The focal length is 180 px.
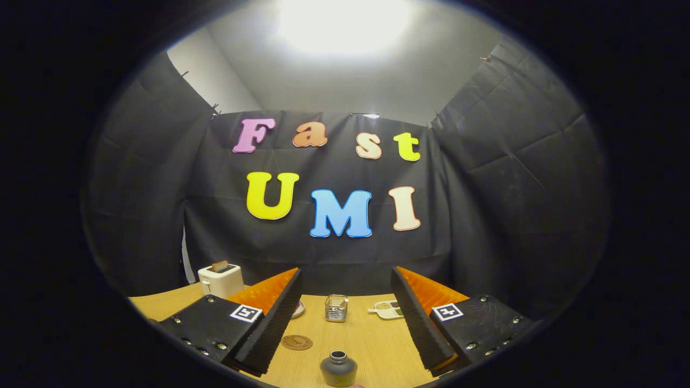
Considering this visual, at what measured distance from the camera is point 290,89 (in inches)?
76.65

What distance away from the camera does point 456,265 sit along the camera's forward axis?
0.695 metres

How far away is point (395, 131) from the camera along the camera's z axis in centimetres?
108.2

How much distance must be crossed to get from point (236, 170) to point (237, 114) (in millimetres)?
710

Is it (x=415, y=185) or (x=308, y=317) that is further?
(x=415, y=185)

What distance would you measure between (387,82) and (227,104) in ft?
6.661

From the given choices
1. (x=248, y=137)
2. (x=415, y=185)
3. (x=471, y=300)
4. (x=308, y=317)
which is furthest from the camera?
(x=248, y=137)

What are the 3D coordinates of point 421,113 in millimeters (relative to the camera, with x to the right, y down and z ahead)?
(1023, -1417, 2064)

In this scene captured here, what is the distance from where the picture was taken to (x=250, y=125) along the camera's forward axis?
1099 mm

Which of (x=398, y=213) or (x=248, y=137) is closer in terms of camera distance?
(x=398, y=213)

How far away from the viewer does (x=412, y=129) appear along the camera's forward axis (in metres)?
1.091

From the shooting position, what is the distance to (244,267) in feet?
2.602

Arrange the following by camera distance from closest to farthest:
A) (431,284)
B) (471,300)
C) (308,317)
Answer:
(471,300), (431,284), (308,317)

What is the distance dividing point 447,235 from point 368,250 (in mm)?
421

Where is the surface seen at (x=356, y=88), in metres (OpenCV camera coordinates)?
(0.099, -1.694, 1.855)

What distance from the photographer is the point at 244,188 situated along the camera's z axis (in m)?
0.929

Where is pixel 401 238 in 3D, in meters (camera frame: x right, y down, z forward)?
(0.263, 0.215, 0.845)

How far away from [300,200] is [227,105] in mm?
1917

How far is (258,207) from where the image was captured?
2.935 ft

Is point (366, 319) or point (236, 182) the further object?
point (236, 182)

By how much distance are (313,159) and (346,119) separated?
43.6cm

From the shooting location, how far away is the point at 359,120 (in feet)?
3.641

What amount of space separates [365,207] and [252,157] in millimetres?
809
